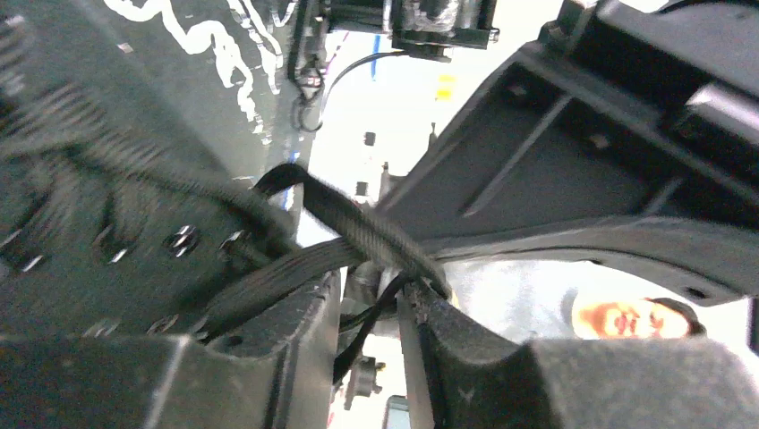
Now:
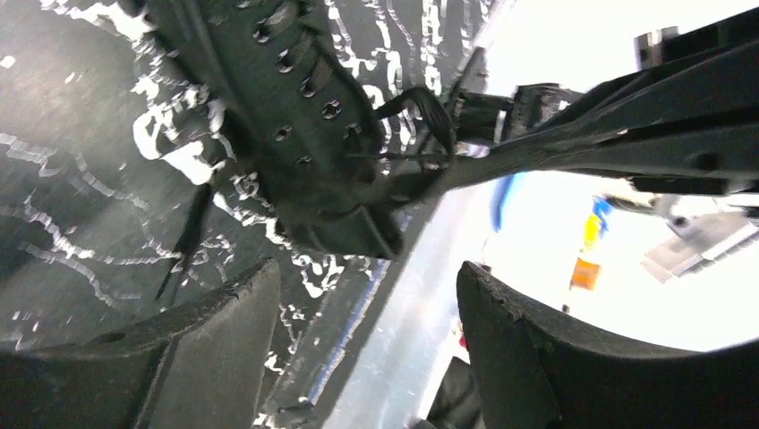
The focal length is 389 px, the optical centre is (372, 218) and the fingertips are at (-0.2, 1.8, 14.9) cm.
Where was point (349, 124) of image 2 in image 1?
[225, 241]
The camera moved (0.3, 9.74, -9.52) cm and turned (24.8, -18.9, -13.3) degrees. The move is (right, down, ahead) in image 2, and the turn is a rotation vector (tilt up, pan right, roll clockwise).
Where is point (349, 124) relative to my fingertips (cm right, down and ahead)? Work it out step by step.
Match in image 1: (225, 241)
Lens distortion: small
Without the rotation = (225, 241) rotated by (-24.8, 18.9, 13.3) degrees = (331, 395)
Disparity in y = 395 - 124 = 271 px
Pixels from centre = 395 - 218 = 177 px
Depth = (focal length · move down - pixels from centre · move ahead) / disparity = (389 · 9.74 - 177 · (-9.52)) / 271 = (3788.86 - (-1685.04)) / 271 = 5473.9 / 271 = 20.2 cm
Right of the camera = (x - centre x) · depth / focal length = (349 - 372) · 20.2 / 389 = -1.2 cm
Down from the camera = (y - centre y) · depth / focal length = (124 - 218) · 20.2 / 389 = -4.9 cm
From the fingertips = (right, down, depth) - fingertips = (-1.2, -4.9, 20.2) - (-0.2, 1.8, 14.9) = (-1.0, -6.7, 5.3) cm
Between the fingers? no
